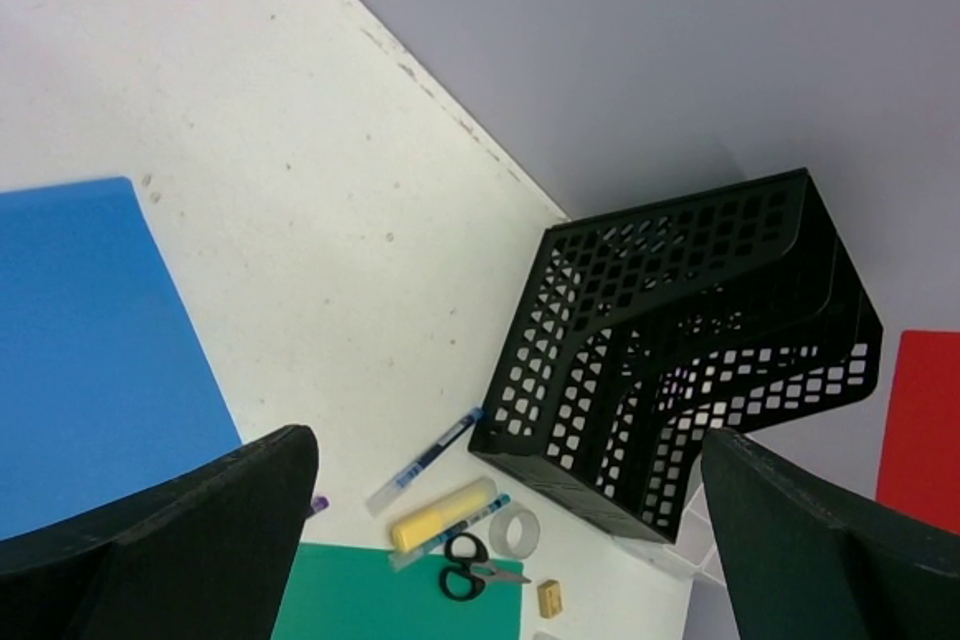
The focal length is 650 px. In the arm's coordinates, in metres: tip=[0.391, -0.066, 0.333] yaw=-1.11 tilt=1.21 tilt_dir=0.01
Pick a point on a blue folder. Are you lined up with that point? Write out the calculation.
Blue folder: pixel (111, 402)
Where the gripper would land if lowered straight down: (86, 443)
Gap right in the picture ≈ 0.012 m
Gap up in the picture ≈ 0.023 m
Picture right, in the arm's axes = (cos(yaw), sin(yaw)) = (cos(-1.11), sin(-1.11)) = (0.445, -0.896)
Picture up, in the arm's axes = (-sin(yaw), cos(yaw)) = (0.896, 0.445)
Move = gap right * picture right + gap up * picture up = 0.012 * (0.445, -0.896) + 0.023 * (0.896, 0.445) = (0.026, -0.001) m
New position = tip + move = (0.391, -0.066) + (0.026, -0.001) = (0.417, -0.067) m
Distance to move = sqrt(0.026^2 + (-0.001)^2) = 0.026 m
Lined up (within 0.02 m)? 0.026 >= 0.02, so no
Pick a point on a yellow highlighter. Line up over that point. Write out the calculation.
Yellow highlighter: pixel (427, 521)
Where the gripper would land if lowered straight down: (86, 443)
Gap right in the picture ≈ 0.245 m
Gap up in the picture ≈ -0.065 m
Picture right, in the arm's axes = (cos(yaw), sin(yaw)) = (cos(-1.11), sin(-1.11)) = (0.445, -0.896)
Picture up, in the arm's axes = (-sin(yaw), cos(yaw)) = (0.896, 0.445)
Move = gap right * picture right + gap up * picture up = 0.245 * (0.445, -0.896) + (-0.065) * (0.896, 0.445) = (0.051, -0.248) m
New position = tip + move = (0.391, -0.066) + (0.051, -0.248) = (0.442, -0.314) m
Distance to move = sqrt(0.051^2 + (-0.248)^2) = 0.253 m
Lined up to begin with (within 0.02 m)? 0.253 >= 0.02, so no
